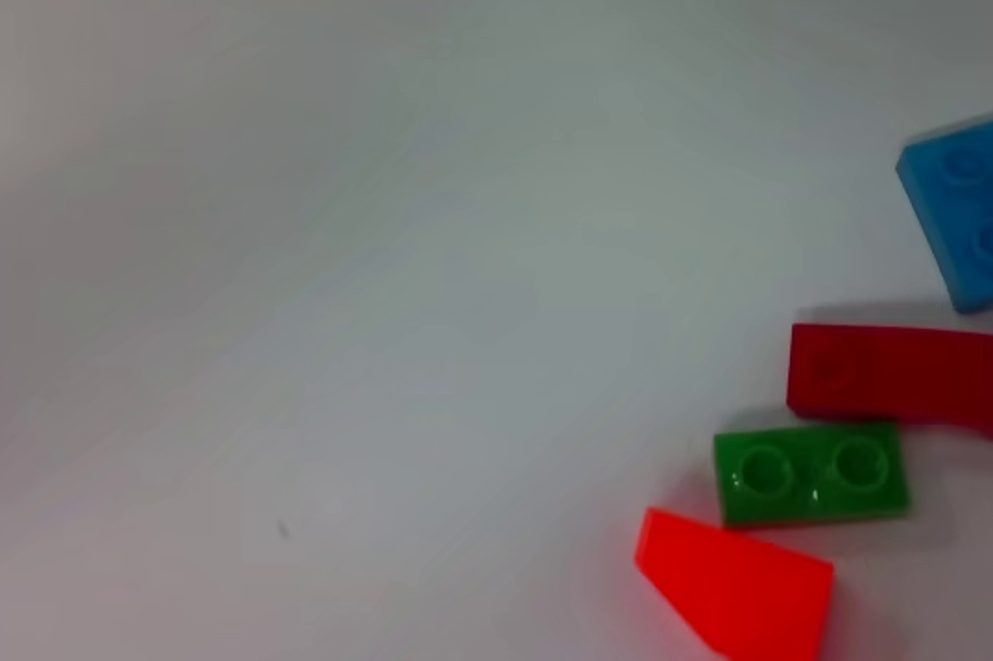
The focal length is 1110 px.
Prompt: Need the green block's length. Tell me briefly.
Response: Best guess, 0.032 meters.

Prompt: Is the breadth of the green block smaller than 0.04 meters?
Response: yes

